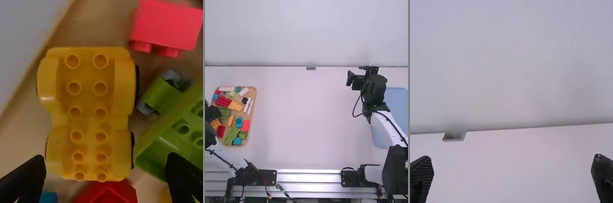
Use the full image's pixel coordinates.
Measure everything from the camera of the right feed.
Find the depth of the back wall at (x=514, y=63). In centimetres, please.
I'd say 35.7 centimetres.
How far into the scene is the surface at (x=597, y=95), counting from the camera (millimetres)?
Around 393 millimetres.
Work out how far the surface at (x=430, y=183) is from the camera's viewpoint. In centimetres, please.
I'd estimate 9.2 centimetres.
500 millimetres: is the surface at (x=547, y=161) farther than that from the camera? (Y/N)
N
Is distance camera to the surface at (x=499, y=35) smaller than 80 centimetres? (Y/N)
Y
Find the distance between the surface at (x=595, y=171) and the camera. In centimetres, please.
9.0 centimetres, roughly.
